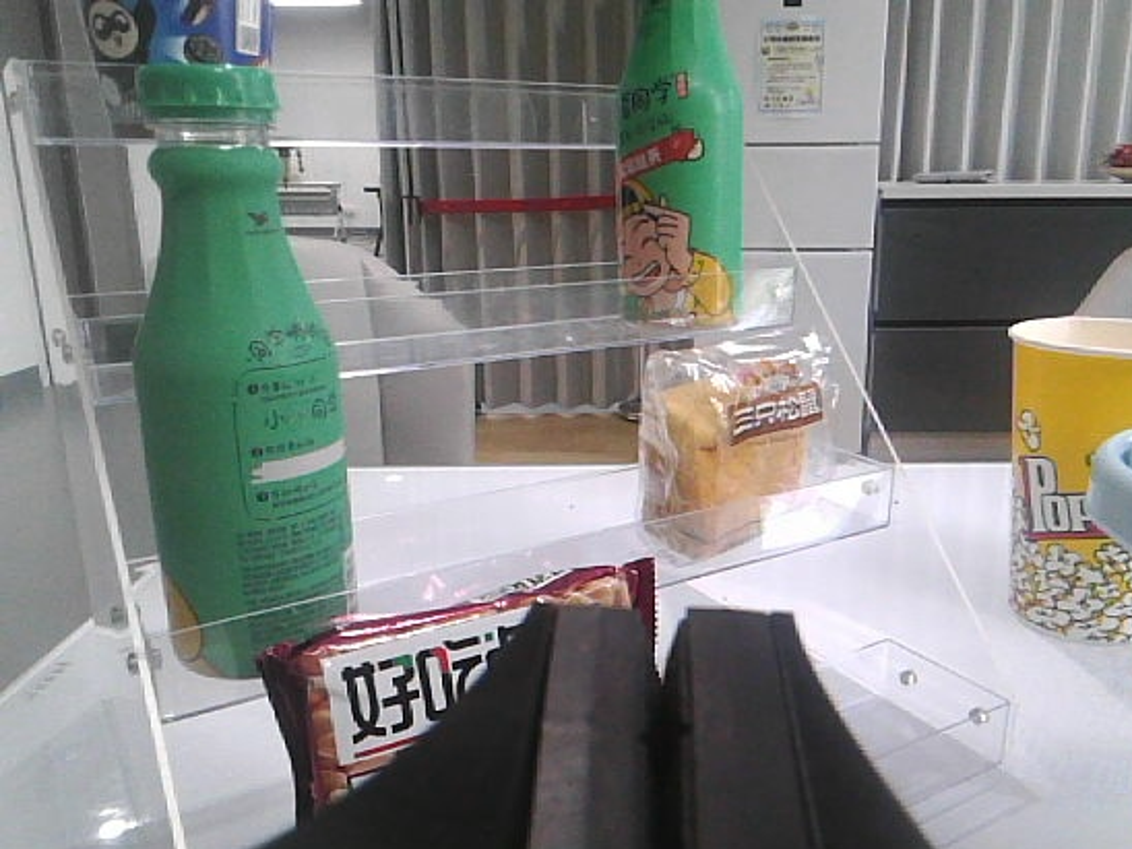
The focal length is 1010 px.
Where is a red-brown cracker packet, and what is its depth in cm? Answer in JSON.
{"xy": [364, 686], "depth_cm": 32.5}
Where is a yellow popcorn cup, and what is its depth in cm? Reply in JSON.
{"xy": [1095, 376], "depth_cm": 54.9}
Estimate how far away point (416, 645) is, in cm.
33.4
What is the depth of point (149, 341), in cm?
33.2
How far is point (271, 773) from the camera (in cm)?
47.8
